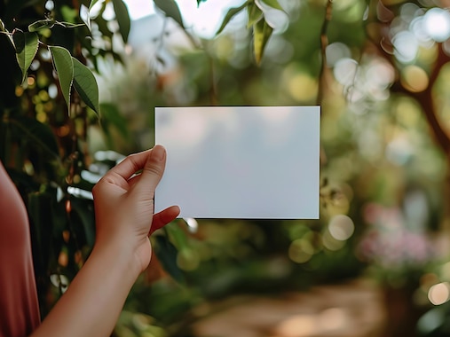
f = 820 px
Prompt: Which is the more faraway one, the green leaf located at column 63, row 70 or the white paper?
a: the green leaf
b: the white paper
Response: b

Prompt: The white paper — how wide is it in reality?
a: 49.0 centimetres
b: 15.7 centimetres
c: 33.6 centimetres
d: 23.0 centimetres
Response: b

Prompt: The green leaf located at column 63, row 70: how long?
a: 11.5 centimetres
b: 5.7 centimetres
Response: b

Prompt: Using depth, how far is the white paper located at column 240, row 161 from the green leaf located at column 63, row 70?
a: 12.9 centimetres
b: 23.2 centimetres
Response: b

